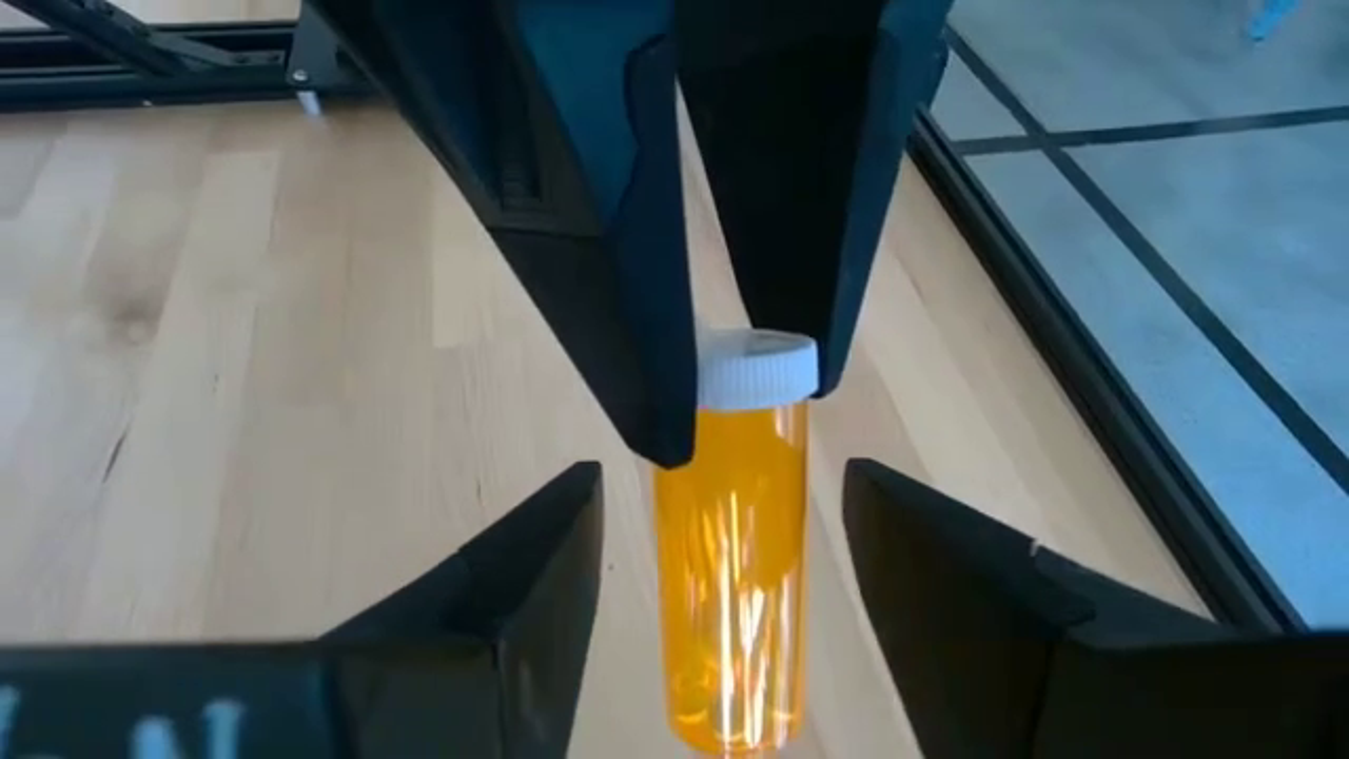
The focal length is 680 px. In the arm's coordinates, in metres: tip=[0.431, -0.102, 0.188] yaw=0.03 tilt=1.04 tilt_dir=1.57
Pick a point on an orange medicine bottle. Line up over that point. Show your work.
Orange medicine bottle: at (732, 553)
Going straight down, the gripper lands at: (738, 487)
Gap right in the image ≈ -0.002 m
Gap up in the image ≈ -0.013 m
Image right, in the arm's axes = (cos(yaw), sin(yaw)) = (cos(0.03), sin(0.03)) = (1.000, 0.030)
Image up, in the arm's axes = (-sin(yaw), cos(yaw)) = (-0.030, 1.000)
Move = gap right × image right + gap up × image up = -0.002 × (1.000, 0.030) + (-0.013) × (-0.030, 1.000) = (-0.002, -0.013) m
Goal = tip + move = (0.431, -0.102) + (-0.002, -0.013) = (0.429, -0.115) m
Distance to move = √((-0.002)² + (-0.013)²) = 0.013 m
Lined up before the move (within 0.02 m)? 0.013 < 0.02, so yes
